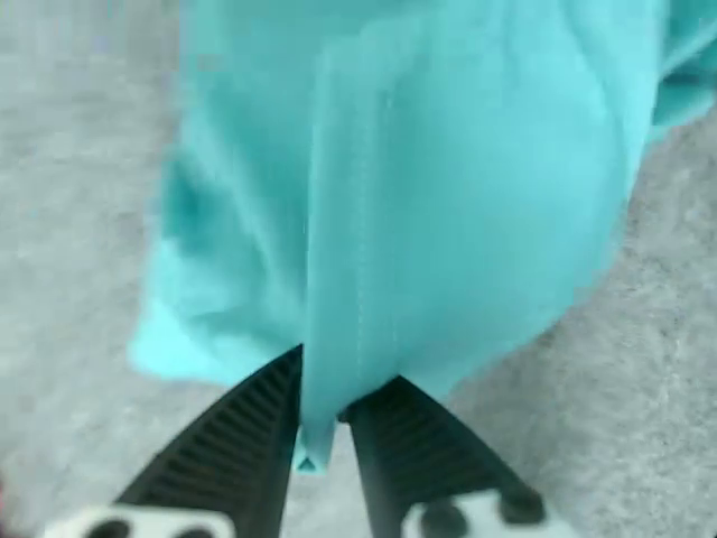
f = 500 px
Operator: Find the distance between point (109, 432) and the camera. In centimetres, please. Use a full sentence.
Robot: From the viewpoint of this photo, point (109, 432) is 23.7 cm away.
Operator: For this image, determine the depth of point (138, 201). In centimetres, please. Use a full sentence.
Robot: Measured from the camera, point (138, 201) is 20.2 cm away.
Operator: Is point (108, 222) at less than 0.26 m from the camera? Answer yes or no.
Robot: Yes
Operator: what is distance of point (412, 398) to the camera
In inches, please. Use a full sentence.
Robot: The distance between the lens and point (412, 398) is 4.4 in.
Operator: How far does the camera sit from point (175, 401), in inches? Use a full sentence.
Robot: From the lens, point (175, 401) is about 9.1 in away.
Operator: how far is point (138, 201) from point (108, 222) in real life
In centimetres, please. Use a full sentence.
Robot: The segment joining point (108, 222) and point (138, 201) has a length of 1.6 cm.
